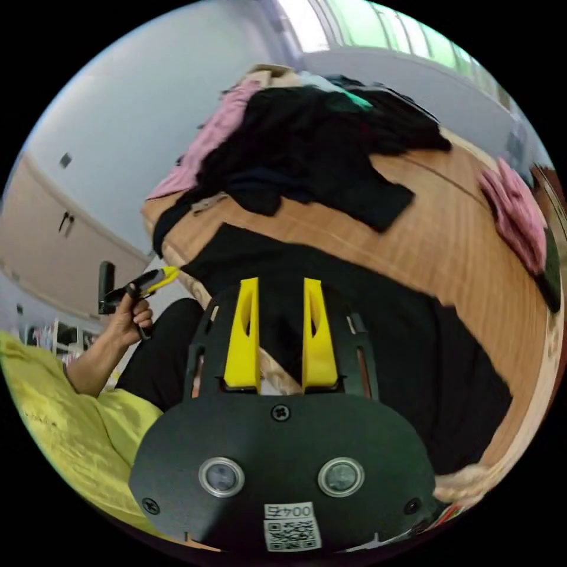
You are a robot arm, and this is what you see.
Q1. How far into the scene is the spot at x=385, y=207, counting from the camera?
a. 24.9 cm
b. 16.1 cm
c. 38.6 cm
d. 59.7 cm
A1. c.

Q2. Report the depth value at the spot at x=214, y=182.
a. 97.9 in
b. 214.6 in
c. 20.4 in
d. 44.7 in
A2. c.

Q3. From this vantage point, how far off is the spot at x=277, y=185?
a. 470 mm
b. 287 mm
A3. a.

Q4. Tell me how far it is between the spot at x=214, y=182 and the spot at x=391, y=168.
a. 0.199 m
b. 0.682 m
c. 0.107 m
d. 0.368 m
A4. b.

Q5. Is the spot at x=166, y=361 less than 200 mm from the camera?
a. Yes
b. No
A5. b.

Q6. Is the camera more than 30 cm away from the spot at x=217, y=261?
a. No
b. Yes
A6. b.

